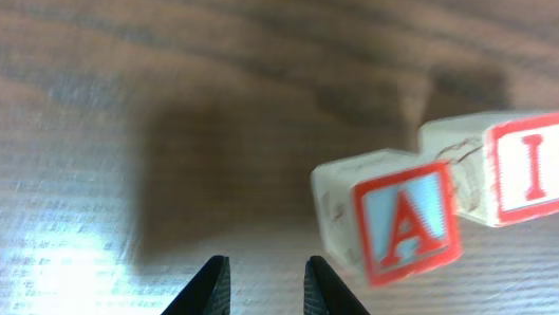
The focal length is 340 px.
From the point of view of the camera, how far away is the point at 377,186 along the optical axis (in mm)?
90

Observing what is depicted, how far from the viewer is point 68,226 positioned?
0.326ft

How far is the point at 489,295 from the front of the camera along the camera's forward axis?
0.143m

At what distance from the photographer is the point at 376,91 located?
0.120m

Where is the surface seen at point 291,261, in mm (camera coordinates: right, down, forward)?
(4, 36, 119)

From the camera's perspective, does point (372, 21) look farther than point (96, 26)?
Yes

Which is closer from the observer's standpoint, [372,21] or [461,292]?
[372,21]

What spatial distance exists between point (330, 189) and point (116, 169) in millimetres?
65

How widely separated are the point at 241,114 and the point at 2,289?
0.087 meters

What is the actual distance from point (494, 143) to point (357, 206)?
0.043 meters

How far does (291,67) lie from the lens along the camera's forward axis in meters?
0.112

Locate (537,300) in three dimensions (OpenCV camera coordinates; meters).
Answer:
(0.109, 0.060, 0.149)

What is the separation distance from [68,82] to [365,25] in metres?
0.095

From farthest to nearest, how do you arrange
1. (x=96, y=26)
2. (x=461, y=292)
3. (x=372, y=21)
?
(x=461, y=292) > (x=372, y=21) > (x=96, y=26)

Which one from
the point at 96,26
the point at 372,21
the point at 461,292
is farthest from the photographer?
the point at 461,292

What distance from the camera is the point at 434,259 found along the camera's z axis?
9.5 centimetres

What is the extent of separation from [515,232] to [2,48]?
7.46 inches

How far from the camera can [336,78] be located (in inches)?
4.57

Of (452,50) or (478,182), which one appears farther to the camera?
(452,50)

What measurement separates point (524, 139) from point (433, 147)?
0.086 ft

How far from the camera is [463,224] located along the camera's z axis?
0.136m

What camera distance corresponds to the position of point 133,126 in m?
0.101

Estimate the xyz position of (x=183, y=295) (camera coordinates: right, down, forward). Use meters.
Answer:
(-0.020, 0.028, 0.069)
